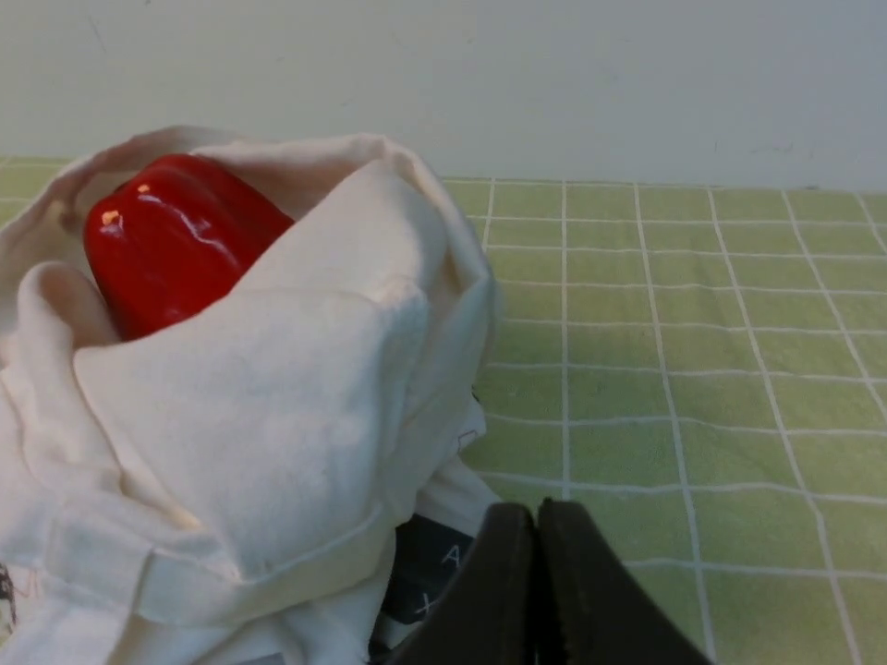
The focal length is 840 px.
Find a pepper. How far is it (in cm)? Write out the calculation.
Location: (185, 224)
Edges: (101, 293), (248, 184)
Size in the image = √((248 − 101)² + (293 − 184)²) = 183 px
Physical size ≈ 6.8 cm
Depth = focal length × physical size / size in the image = 840 × 6.8 / 183 = 31.2 cm
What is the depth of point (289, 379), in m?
0.202
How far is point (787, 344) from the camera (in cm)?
42.8
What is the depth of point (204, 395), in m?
0.206
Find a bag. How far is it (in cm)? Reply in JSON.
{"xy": [181, 474], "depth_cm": 20.1}
